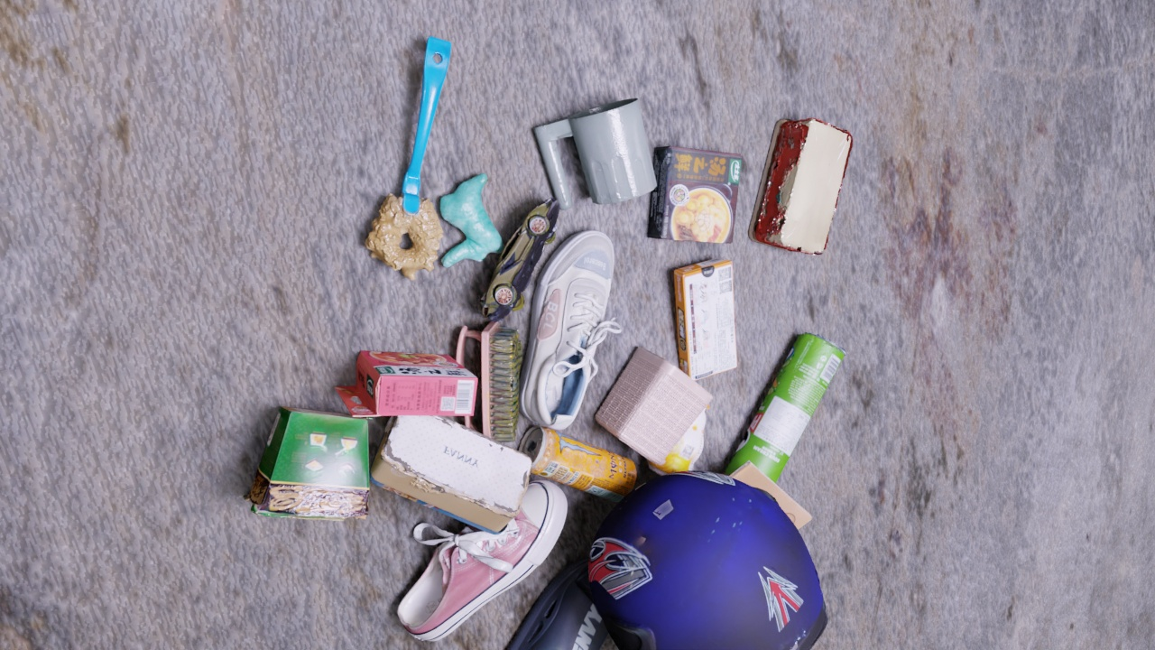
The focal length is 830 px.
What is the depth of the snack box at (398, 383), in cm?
88.1
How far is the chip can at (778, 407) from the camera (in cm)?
114.4
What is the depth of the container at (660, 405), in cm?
104.0
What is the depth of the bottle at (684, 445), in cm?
108.1
